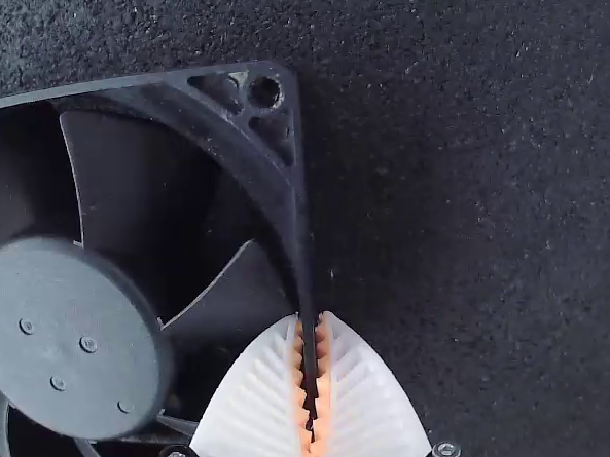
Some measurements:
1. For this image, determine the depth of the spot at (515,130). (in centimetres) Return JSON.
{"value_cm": 11.0}
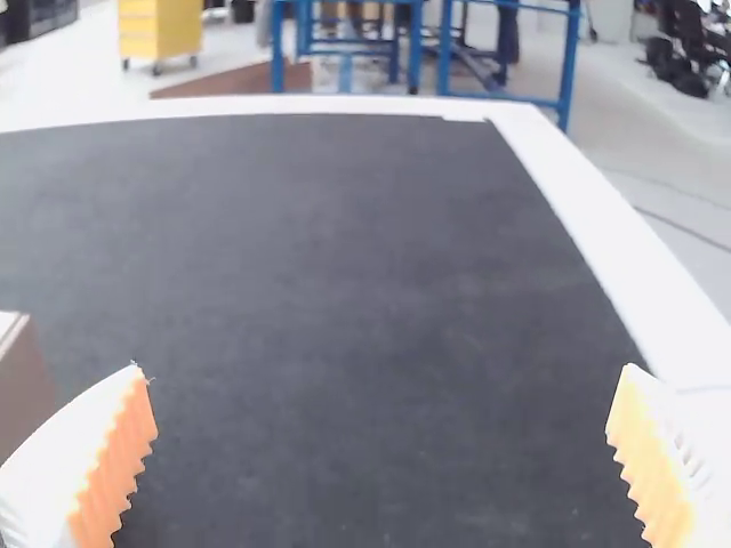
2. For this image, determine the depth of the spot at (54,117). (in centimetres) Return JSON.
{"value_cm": 98.8}
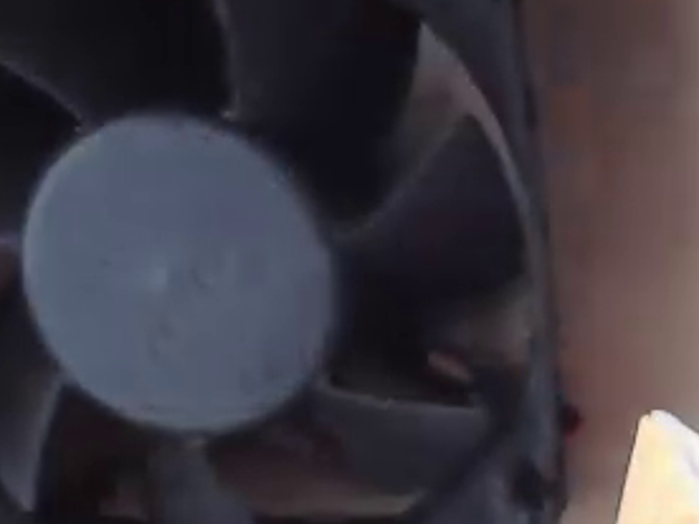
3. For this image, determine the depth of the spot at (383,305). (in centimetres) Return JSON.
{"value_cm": 18.6}
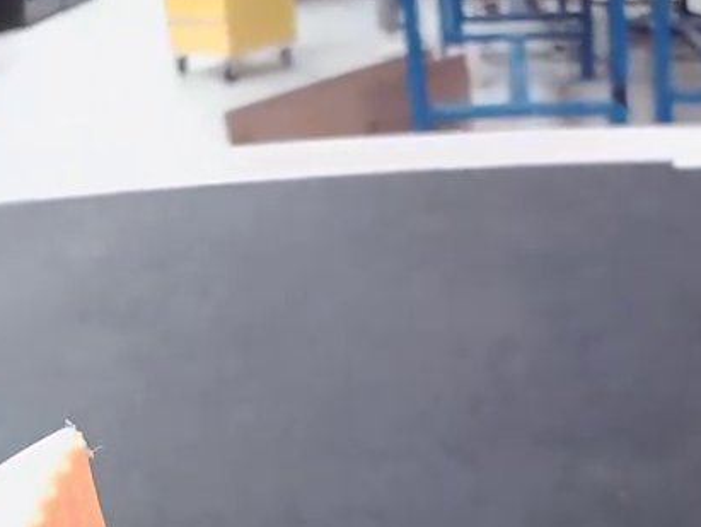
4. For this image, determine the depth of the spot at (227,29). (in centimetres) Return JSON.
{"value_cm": 479.8}
